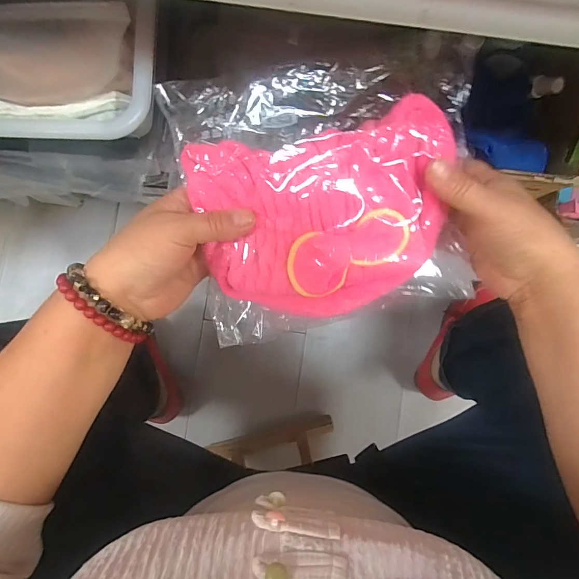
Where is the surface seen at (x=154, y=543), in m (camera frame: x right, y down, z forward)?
(-0.079, 0.148, 0.227)

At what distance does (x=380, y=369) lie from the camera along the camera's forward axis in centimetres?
75.3

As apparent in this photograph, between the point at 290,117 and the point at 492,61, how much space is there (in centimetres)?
32.4

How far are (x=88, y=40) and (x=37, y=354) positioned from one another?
0.236 m

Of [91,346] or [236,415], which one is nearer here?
[91,346]

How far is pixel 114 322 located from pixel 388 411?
0.603m

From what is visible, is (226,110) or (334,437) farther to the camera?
(334,437)

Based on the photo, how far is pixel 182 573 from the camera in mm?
207

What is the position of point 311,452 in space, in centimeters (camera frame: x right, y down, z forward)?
(3.9, 28.9, 68.7)

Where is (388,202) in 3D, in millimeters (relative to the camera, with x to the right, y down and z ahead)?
(74, -65, 292)

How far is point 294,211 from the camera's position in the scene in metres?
0.287

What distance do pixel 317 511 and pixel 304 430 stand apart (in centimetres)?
47.2

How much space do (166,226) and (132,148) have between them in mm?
196

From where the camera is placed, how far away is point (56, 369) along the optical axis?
0.831 feet

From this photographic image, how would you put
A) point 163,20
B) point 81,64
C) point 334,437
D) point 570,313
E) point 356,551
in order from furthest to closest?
point 334,437, point 163,20, point 81,64, point 570,313, point 356,551

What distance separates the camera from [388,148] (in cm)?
28.3

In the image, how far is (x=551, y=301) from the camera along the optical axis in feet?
0.873

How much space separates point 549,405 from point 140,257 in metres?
0.305

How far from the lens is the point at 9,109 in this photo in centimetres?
33.7

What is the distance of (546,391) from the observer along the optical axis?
0.279 meters

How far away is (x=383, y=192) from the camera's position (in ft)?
0.951

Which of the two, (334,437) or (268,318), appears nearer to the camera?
(268,318)

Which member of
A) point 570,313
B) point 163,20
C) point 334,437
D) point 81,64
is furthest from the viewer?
point 334,437
